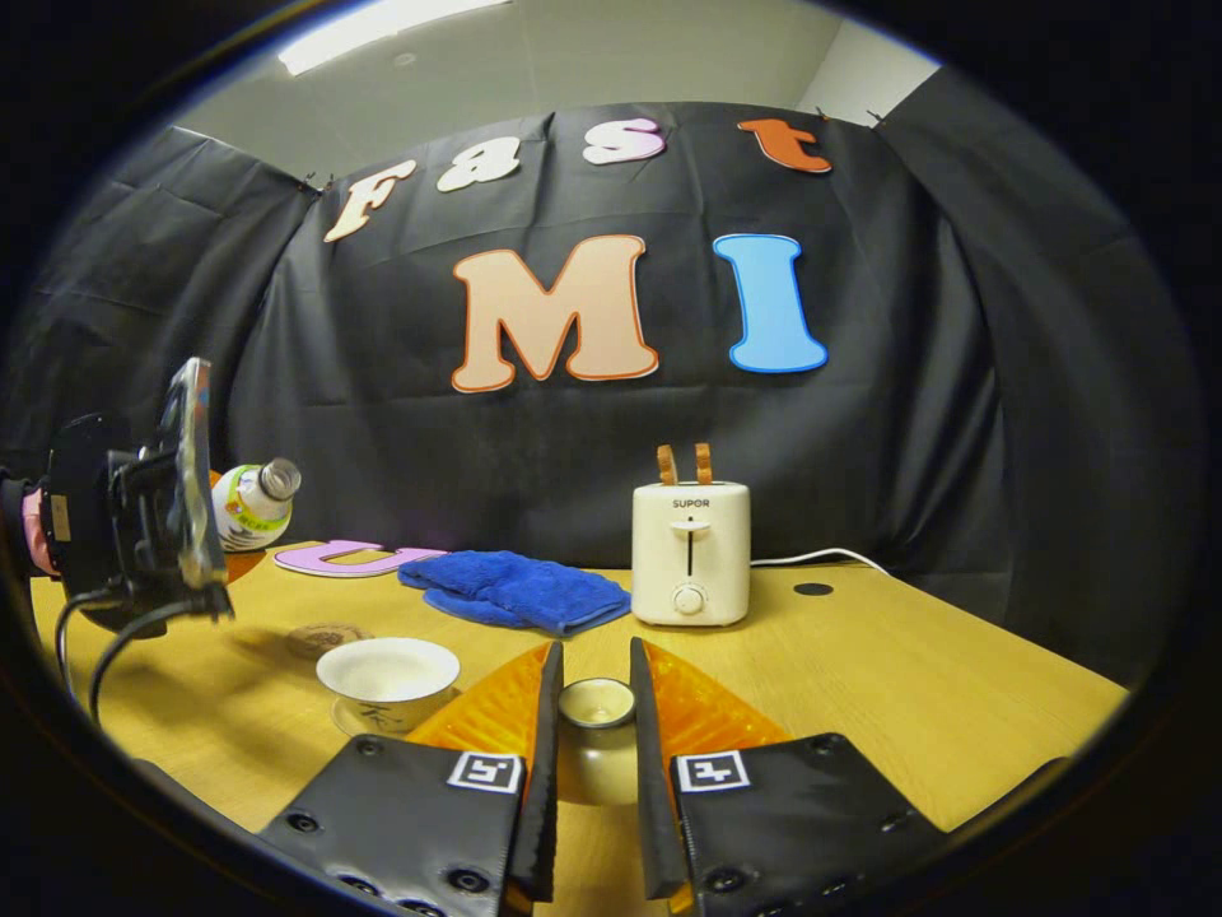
The white toaster seen at column 688, row 552 is approximately 13 cm in width.
The blue cloth seen at column 495, row 587 sits 49 cm from the camera.
Looking through the camera, the white toaster seen at column 688, row 552 is about 41 cm away.
The direct distance between the bottle seen at column 252, row 492 and the blue cloth seen at column 495, row 587 works out to 33 cm.
